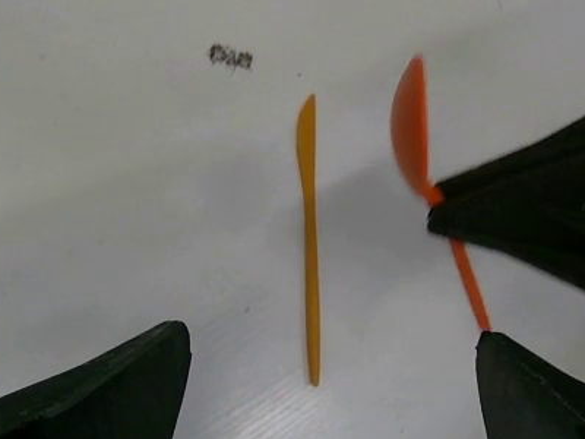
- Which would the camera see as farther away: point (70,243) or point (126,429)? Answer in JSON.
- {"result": "point (70,243)"}
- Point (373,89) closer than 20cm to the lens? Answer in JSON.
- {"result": false}
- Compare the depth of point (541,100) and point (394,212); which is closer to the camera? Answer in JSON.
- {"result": "point (394,212)"}
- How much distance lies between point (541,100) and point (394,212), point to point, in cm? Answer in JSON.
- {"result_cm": 22.7}
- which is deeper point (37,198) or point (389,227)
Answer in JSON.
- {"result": "point (389,227)"}
